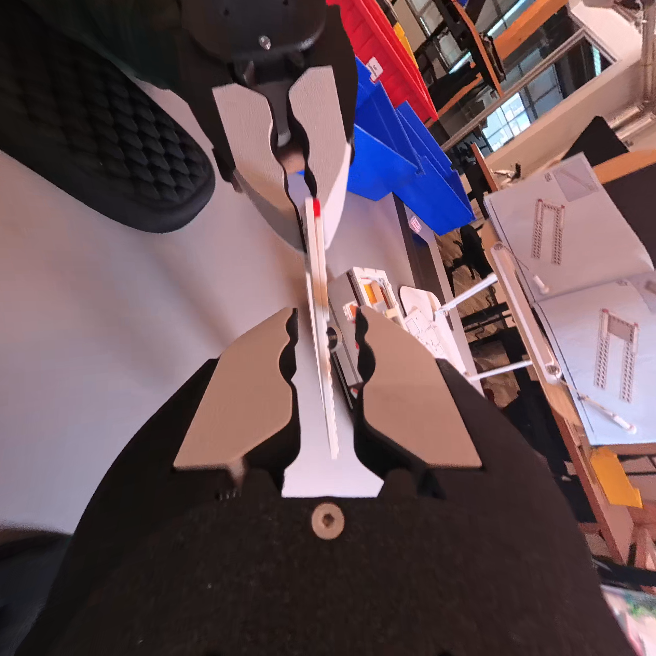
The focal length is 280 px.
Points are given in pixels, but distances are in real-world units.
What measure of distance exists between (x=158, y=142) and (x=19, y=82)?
78mm

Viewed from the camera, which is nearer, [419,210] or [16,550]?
[16,550]

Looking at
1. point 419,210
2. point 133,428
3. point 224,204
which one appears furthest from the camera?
point 419,210

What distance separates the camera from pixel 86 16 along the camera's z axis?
20.1cm

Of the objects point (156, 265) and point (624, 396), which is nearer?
point (156, 265)

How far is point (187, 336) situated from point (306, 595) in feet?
0.654

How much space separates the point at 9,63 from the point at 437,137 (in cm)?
579.0

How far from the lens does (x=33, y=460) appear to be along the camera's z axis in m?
0.135

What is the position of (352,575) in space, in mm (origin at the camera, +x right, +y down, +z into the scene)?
(4, 39, 43)

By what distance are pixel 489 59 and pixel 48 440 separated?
12.445 feet

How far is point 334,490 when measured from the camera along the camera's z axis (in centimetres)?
24.7

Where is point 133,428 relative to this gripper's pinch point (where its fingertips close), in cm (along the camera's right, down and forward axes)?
(-11.7, 6.9, 2.2)

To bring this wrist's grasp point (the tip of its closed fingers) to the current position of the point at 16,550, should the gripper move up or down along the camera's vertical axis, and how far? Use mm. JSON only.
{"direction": "down", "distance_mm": 102}

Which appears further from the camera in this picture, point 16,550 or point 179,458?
point 16,550

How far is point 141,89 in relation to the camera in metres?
0.264

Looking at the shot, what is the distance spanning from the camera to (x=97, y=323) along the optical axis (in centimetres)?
17.3

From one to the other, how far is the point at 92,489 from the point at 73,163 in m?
0.201

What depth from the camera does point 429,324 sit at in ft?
1.660

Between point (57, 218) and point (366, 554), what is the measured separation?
251 millimetres

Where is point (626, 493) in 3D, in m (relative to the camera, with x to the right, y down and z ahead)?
(1.343, 0.744, 1.237)

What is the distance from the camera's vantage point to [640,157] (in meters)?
0.365

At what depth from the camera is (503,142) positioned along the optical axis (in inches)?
189.44

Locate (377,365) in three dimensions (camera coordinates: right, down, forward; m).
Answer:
(0.016, 0.012, 0.091)

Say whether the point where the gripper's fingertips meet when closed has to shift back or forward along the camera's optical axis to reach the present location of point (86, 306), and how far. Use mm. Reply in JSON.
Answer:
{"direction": "forward", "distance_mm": 29}

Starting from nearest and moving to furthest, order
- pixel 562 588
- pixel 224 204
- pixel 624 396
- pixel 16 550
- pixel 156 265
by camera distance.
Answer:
pixel 562 588, pixel 16 550, pixel 156 265, pixel 224 204, pixel 624 396

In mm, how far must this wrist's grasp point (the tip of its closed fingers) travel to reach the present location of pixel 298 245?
43

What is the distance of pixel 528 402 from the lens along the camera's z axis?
149.7 centimetres
